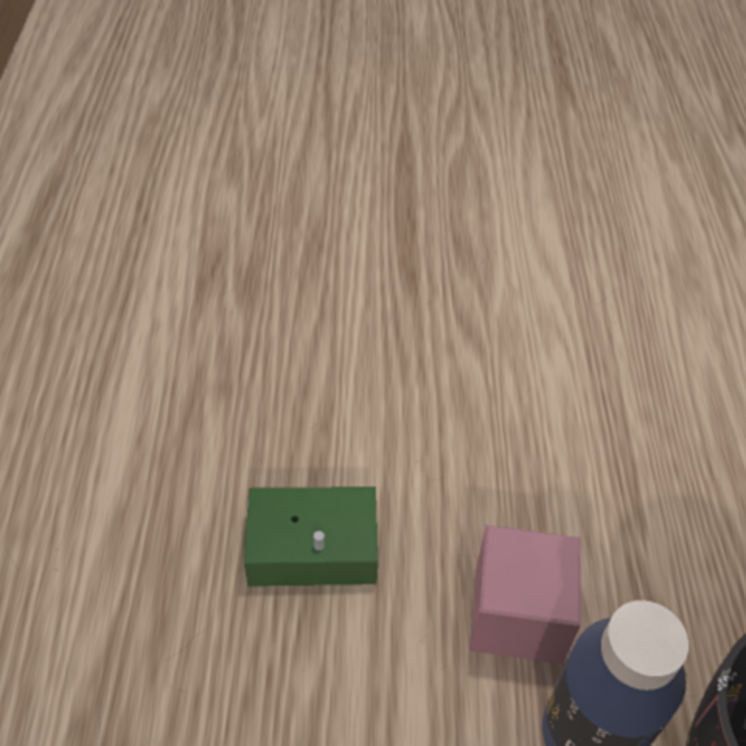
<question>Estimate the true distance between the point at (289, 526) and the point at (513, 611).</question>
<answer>4.7 inches.</answer>
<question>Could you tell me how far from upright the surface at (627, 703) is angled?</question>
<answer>26°.</answer>
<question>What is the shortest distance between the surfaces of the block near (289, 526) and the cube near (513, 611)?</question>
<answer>1.9 inches.</answer>
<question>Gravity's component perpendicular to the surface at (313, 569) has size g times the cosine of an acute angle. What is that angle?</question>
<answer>89°.</answer>
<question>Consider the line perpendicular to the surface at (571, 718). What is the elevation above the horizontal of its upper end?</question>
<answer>0°.</answer>
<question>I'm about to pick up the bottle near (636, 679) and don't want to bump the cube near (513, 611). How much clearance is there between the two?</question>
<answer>0.4 inches.</answer>
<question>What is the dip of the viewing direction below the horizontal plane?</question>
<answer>51°.</answer>
